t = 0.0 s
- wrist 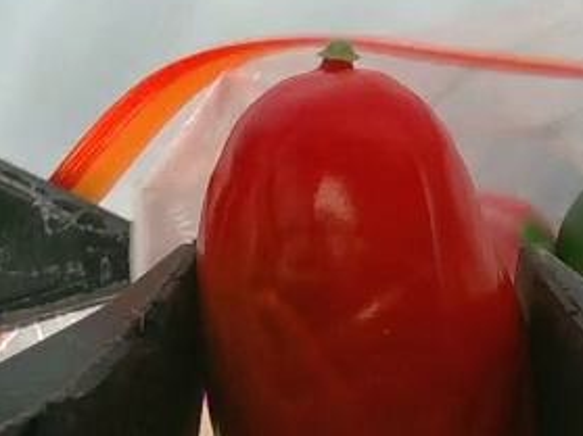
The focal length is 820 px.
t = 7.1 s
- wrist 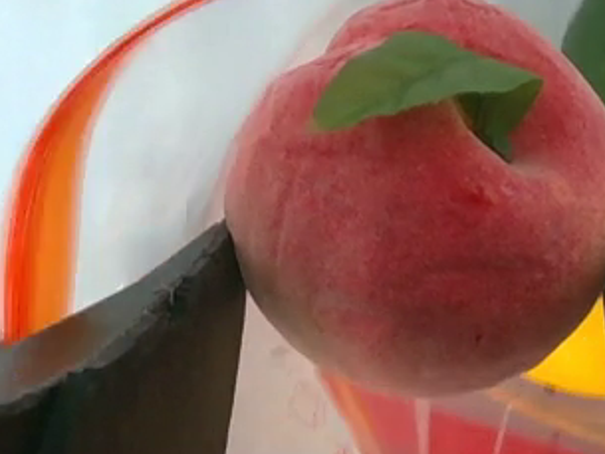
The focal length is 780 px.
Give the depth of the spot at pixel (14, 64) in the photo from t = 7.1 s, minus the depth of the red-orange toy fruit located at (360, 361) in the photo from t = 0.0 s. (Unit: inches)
11.7 inches

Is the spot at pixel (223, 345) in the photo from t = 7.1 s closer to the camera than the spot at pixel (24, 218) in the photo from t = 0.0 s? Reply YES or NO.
YES

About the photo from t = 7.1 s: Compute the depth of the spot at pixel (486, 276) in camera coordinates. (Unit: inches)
5.3 inches

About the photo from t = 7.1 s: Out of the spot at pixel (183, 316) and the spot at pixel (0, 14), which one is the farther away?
the spot at pixel (0, 14)

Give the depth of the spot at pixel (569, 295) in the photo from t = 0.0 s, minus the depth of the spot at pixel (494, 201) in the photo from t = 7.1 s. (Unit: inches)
-0.9 inches

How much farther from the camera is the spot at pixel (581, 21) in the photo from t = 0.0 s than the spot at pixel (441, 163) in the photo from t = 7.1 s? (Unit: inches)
8.1 inches

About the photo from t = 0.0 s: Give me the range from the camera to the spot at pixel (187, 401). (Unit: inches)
5.0 inches

